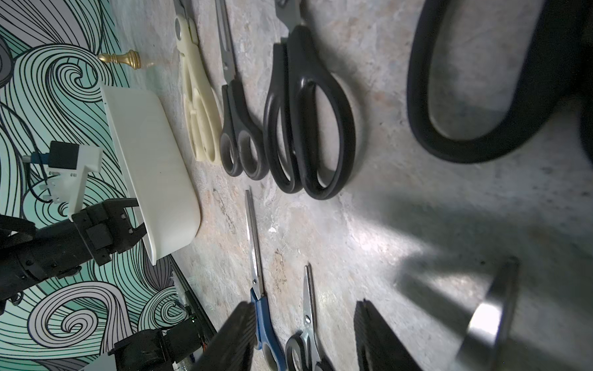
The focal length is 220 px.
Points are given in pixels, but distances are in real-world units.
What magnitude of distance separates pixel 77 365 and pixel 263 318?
31.36 inches

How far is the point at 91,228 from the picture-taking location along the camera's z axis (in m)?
0.284

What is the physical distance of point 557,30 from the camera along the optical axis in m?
0.044

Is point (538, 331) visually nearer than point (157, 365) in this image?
Yes

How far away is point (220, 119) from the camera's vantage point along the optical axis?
0.627 feet

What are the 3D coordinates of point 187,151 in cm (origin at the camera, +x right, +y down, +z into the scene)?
(-14.5, -4.3, 30.0)

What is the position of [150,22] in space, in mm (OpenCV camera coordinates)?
(-194, -201, 299)

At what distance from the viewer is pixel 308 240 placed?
0.140 meters

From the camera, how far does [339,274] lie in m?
0.125

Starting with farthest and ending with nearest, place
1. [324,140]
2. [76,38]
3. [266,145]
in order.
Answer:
1. [76,38]
2. [266,145]
3. [324,140]

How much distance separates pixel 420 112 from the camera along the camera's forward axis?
6.6cm

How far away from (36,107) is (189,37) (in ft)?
1.878

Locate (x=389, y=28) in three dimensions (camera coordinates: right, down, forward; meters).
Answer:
(0.032, -0.050, 0.075)

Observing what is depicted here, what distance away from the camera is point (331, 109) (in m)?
0.101

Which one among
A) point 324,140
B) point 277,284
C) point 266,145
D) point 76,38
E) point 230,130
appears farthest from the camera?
point 76,38

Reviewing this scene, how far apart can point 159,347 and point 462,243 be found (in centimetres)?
55.0

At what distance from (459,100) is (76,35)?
768 mm

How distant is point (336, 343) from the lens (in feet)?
0.470

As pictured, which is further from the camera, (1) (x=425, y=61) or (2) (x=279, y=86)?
(2) (x=279, y=86)

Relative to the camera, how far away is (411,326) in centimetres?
9.7

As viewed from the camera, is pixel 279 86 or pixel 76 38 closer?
pixel 279 86

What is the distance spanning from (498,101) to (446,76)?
15 mm

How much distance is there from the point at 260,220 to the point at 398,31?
147 mm
